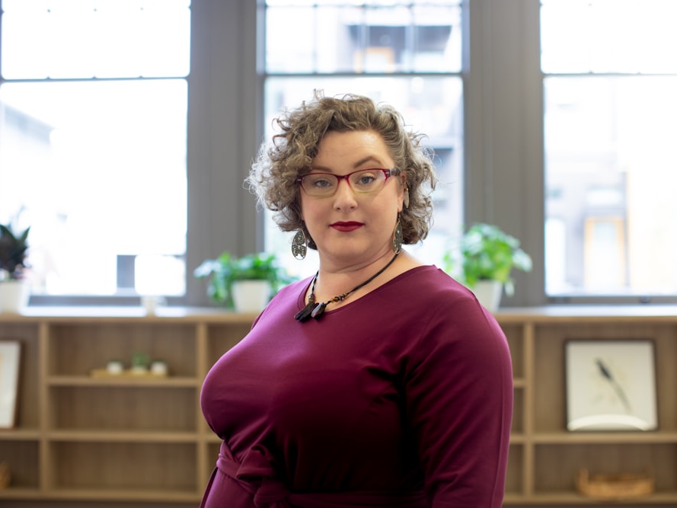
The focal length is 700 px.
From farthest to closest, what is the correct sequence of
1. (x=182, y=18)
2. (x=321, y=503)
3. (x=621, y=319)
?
(x=182, y=18)
(x=621, y=319)
(x=321, y=503)

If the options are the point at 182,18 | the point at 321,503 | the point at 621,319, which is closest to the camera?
the point at 321,503

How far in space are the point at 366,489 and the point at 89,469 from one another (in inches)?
116

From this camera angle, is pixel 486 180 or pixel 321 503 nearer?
pixel 321 503

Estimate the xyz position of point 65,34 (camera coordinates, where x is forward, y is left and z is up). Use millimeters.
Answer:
(4085, 1575, 1264)

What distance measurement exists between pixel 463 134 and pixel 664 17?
129cm

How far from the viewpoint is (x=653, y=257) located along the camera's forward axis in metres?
3.87

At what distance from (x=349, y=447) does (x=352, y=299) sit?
278 mm

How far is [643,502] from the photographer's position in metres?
3.41

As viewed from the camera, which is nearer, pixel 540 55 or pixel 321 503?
pixel 321 503

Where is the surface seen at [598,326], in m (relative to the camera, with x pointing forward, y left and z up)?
(3.56, -1.33, -0.37)

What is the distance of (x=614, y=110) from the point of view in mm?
3901

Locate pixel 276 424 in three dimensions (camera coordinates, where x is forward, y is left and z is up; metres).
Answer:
(1.20, 0.11, -0.29)

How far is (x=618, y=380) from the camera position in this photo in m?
3.51

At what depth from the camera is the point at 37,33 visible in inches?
161

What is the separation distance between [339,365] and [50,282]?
10.8ft

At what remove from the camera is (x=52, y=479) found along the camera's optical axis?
3.58 meters

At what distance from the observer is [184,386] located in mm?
3629

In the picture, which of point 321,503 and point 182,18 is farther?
point 182,18

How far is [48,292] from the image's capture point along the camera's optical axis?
13.2 ft

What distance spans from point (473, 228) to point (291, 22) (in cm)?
157

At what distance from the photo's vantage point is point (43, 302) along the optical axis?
4.01 metres

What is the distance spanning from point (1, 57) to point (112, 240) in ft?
4.03
